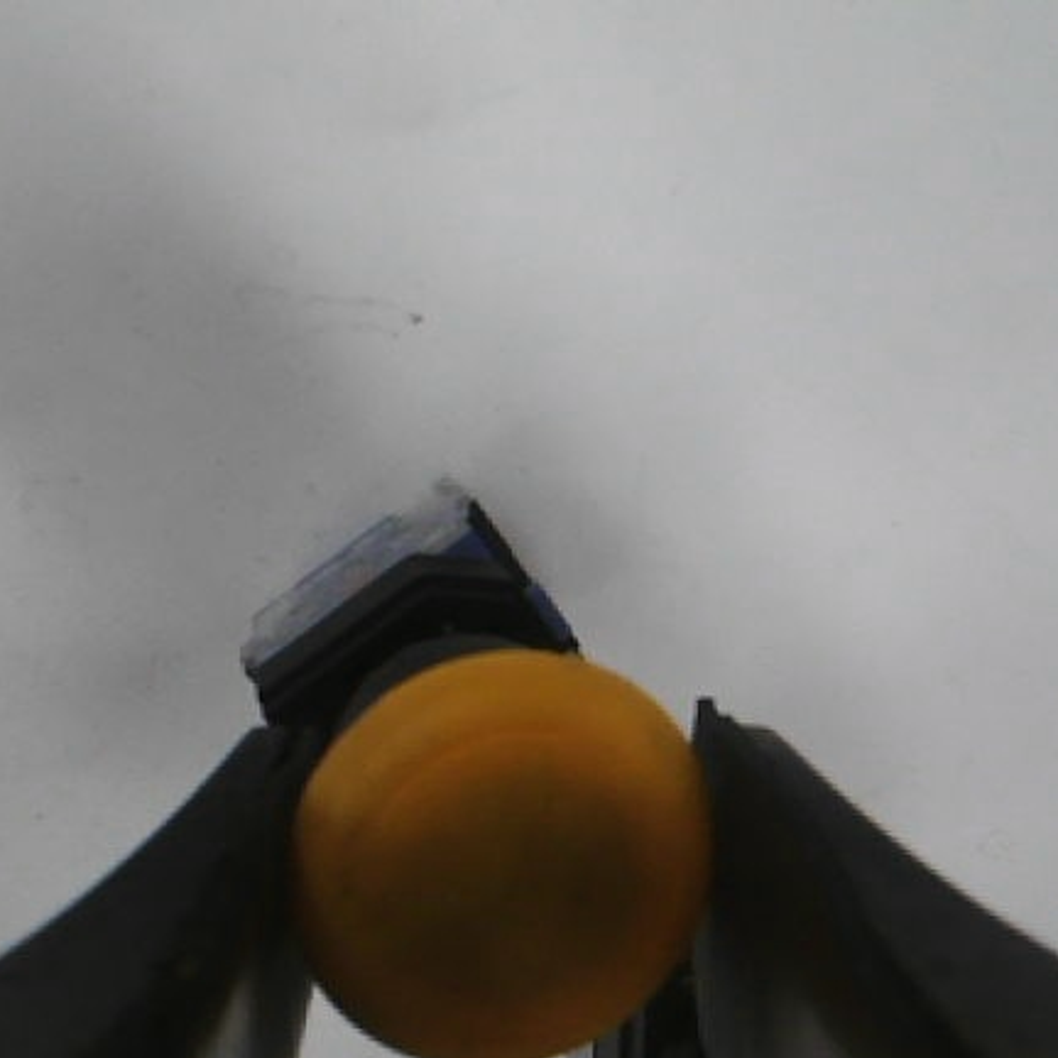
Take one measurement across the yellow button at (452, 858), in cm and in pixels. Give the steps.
Actual size ≈ 3.7 cm
Opposite edges: (295, 858), (709, 858)
Size in pixels = 709 - 295 = 414 px
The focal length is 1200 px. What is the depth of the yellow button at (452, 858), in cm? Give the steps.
Depth = focal length · actual size / size in pixels = 1200 · 3.7 / 414 = 10.7 cm
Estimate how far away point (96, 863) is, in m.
0.172
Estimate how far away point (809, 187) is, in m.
0.175
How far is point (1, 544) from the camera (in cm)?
15.9
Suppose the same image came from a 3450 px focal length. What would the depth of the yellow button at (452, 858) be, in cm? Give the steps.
Depth = focal length · actual size / size in pixels = 3450 · 3.7 / 414 = 30.8 cm
